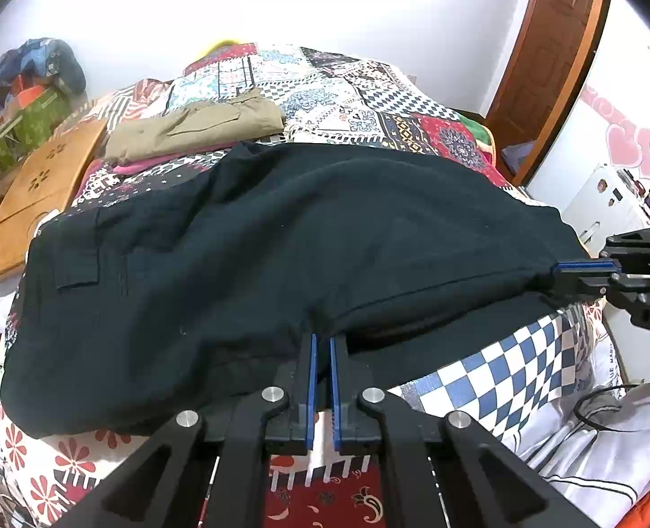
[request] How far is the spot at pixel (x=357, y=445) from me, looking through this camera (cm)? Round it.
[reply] The spot at pixel (x=357, y=445) sits about 6 cm away.
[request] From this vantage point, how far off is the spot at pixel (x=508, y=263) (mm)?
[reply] It's about 153 mm away.
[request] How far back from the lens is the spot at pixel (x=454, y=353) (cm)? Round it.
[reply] The depth is 13 cm.
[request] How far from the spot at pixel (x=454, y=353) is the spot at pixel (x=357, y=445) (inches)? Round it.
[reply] I'd say 4 in.
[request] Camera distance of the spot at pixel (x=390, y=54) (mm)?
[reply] Depth: 1412 mm.
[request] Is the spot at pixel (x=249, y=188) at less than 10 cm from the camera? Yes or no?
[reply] No.
